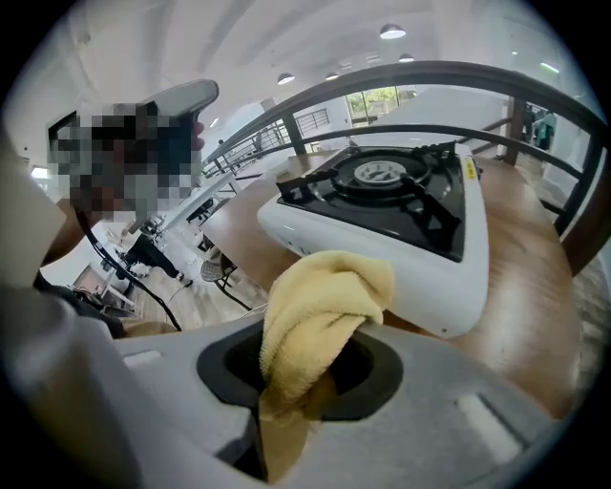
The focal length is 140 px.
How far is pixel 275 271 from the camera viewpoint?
0.227 meters

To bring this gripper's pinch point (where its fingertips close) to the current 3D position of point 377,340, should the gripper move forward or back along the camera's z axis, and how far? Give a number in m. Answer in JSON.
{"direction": "back", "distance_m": 0.048}

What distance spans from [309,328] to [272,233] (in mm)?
148

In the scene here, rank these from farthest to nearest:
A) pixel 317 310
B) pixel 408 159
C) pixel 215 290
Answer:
pixel 215 290 > pixel 408 159 > pixel 317 310

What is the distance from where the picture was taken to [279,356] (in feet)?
0.220

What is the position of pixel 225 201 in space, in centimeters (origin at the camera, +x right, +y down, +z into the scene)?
(-51.9, -27.2, 90.1)

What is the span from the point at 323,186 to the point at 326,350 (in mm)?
178

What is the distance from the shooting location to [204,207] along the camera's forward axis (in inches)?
87.42

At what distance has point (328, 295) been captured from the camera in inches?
2.83

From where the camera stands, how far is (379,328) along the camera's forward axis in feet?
0.219

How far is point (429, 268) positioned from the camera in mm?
73

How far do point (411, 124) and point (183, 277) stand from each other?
266.4 cm

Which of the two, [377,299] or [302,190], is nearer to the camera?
[377,299]

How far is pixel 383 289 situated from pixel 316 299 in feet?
0.146

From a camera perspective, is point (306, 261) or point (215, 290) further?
point (215, 290)

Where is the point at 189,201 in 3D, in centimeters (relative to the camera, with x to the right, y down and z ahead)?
(-108.8, -39.7, 116.8)

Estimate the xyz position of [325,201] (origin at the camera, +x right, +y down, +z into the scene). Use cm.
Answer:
(2.6, -4.6, 15.9)

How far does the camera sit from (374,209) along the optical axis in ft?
0.407

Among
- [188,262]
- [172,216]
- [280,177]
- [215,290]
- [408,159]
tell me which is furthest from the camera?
[188,262]

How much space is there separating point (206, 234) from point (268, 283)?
0.357 m

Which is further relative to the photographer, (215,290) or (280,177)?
(215,290)

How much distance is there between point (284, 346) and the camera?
6.7cm

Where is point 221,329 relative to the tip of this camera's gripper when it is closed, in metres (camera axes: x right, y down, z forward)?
(-0.036, -0.007, -0.042)

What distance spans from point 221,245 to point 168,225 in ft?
3.635

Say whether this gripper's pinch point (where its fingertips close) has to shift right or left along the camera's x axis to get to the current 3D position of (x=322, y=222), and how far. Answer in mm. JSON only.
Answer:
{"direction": "right", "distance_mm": 26}

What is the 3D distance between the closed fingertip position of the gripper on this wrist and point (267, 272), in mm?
135

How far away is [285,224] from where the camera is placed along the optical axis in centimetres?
16.1
